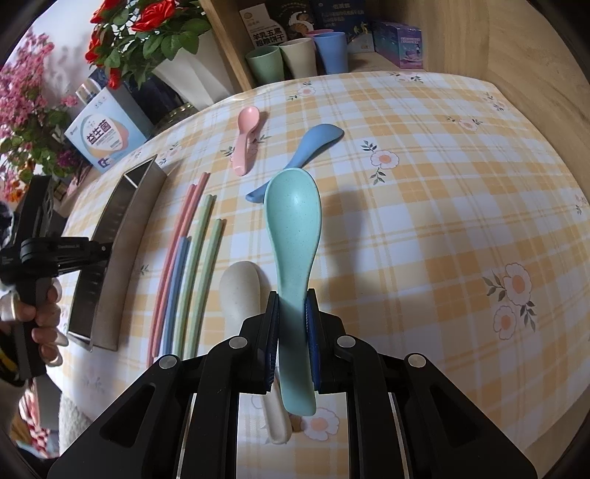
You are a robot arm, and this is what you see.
I'm checking: pixel (121, 308) further than 0.4 m from the camera?
(1) Yes (2) No
=> 2
Estimate the distance from the camera to pixel (340, 230).
(1) 0.185 m (2) 0.341 m (3) 0.627 m (4) 0.101 m
=> 1
What's the depth to pixel (292, 368)?
(1) 0.046 m (2) 0.098 m
=> 2
i need the depth for pixel (315, 440)
(1) 0.213 m (2) 0.112 m
=> 2
How big is the depth gap between pixel (204, 73) and pixel (419, 174)?
(1) 0.075 m (2) 0.137 m
=> 2
